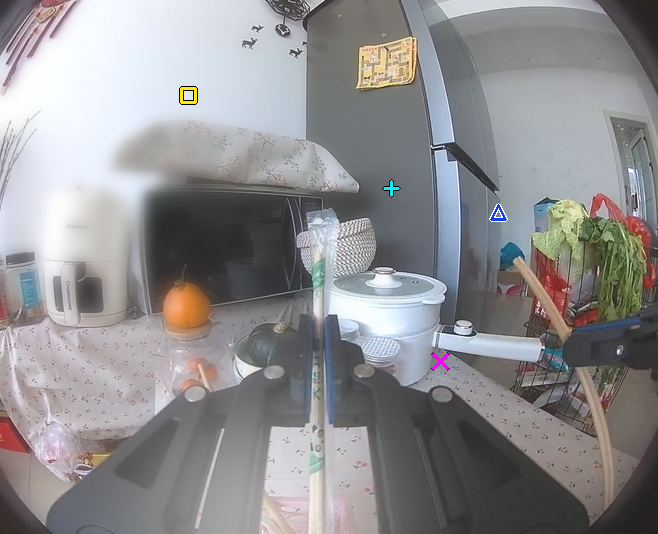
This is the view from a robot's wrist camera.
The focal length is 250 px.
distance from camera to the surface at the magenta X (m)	0.461
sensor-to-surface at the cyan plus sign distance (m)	0.697
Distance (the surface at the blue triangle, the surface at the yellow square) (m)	1.433
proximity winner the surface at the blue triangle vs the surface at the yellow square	surface at the yellow square
